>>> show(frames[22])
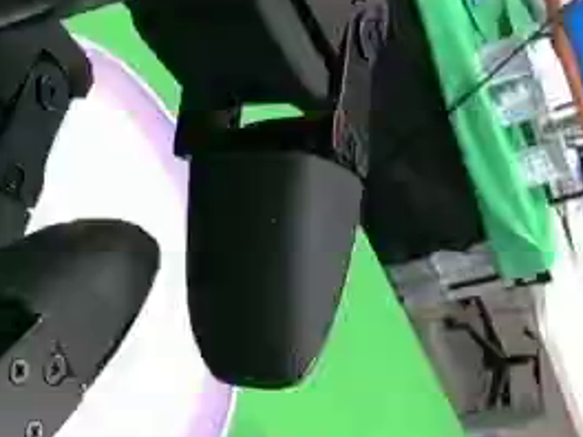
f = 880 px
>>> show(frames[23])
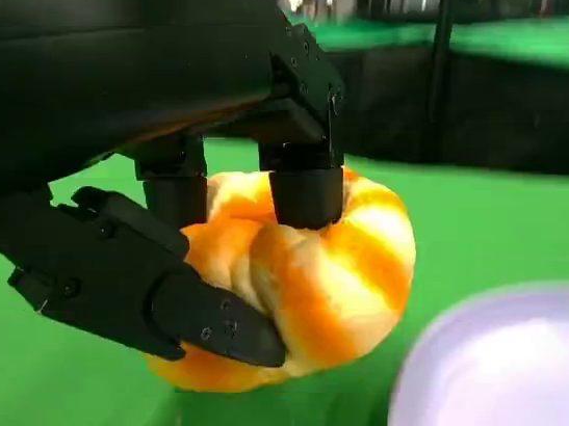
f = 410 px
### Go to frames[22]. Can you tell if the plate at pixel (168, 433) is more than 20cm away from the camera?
Yes

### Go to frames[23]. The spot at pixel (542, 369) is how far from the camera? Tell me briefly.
Measured from the camera, the spot at pixel (542, 369) is 17.9cm away.

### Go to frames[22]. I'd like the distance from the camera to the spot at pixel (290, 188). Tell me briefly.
The estimated depth of the spot at pixel (290, 188) from the camera is 13.9cm.

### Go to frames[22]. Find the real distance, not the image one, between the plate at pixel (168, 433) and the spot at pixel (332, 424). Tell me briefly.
Straight-line distance, the plate at pixel (168, 433) to the spot at pixel (332, 424): 19.4cm.

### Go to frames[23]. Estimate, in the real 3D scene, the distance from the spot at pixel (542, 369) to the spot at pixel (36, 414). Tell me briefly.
The straight-line distance between the spot at pixel (542, 369) and the spot at pixel (36, 414) is 22.5cm.

